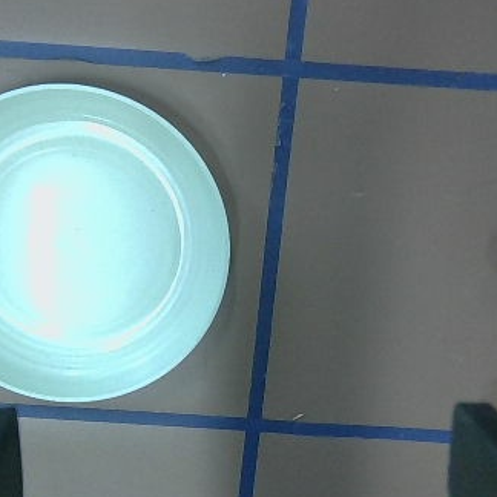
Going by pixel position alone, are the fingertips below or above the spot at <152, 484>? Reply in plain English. The fingertips appear above the spot at <152, 484> in the picture.
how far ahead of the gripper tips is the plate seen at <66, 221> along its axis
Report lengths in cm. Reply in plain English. Measured along the approach axis, the fingertips are short of the plate seen at <66, 221> by 29.1 centimeters.
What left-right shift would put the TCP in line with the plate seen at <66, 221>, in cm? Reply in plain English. The left/right displacement of the plate seen at <66, 221> relative to the tool tip is 9.0 centimeters left.
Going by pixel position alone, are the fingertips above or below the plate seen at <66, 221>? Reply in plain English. In the photo, the fingertips are below the plate seen at <66, 221>.
